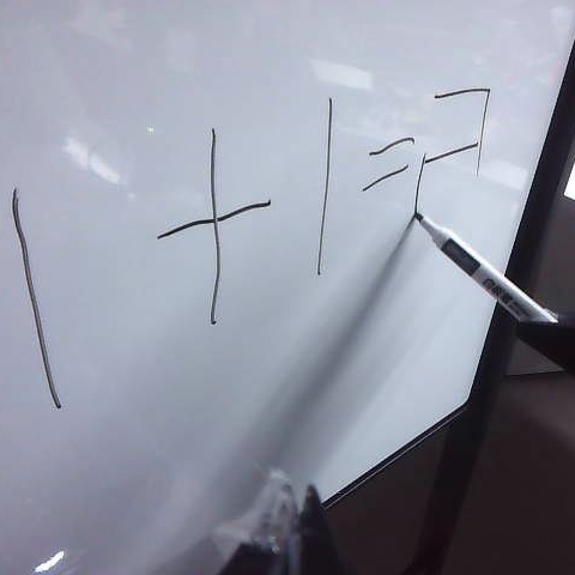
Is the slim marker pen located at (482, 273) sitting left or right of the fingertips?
In the photo, the slim marker pen located at (482, 273) is found to the right of the gripper.
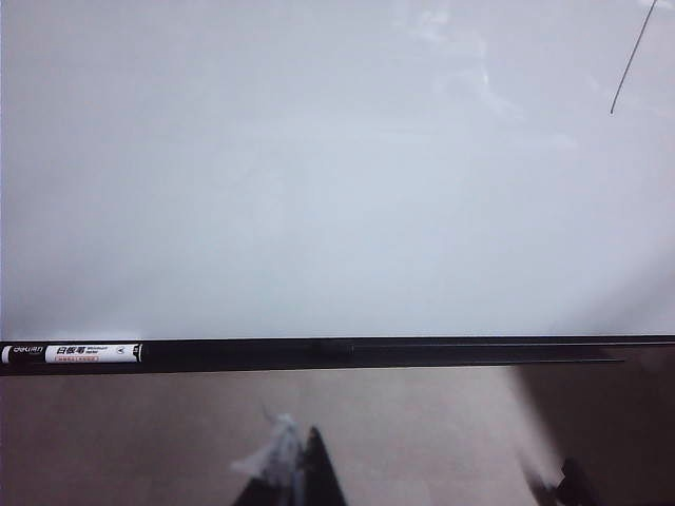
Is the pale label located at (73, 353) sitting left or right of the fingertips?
In the photo, the pale label located at (73, 353) is found to the left of the gripper.
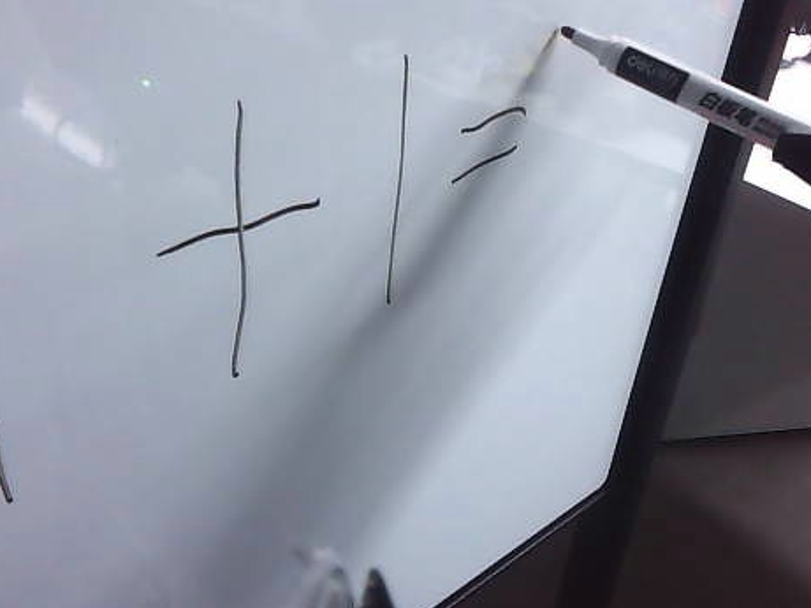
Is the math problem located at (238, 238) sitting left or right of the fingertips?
In the photo, the math problem located at (238, 238) is found to the left of the gripper.
